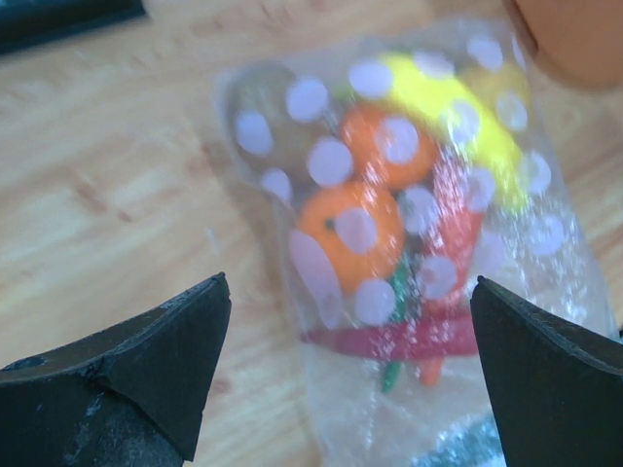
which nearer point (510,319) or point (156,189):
point (510,319)
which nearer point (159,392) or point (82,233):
point (159,392)
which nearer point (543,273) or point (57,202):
point (543,273)
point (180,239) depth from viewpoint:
32.3 cm
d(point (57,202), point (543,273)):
34.8 cm
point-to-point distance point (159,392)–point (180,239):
23.5 cm
